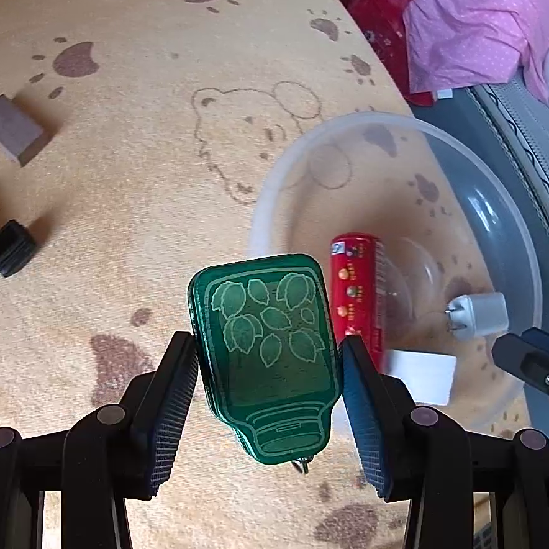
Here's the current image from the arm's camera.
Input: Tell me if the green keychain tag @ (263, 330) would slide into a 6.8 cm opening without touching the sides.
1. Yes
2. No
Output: 1
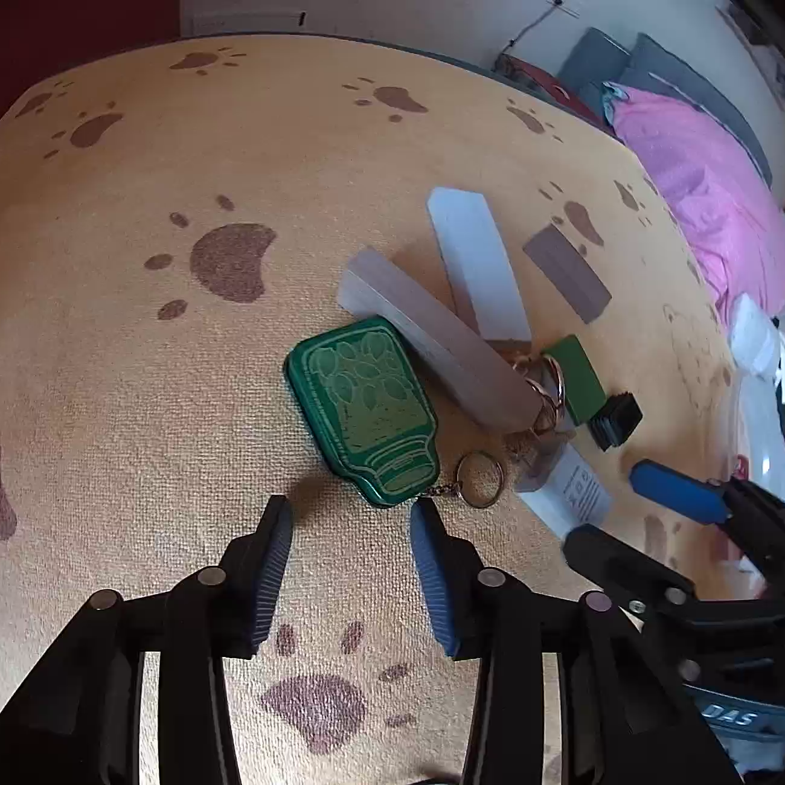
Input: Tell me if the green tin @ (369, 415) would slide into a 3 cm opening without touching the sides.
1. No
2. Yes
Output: 1
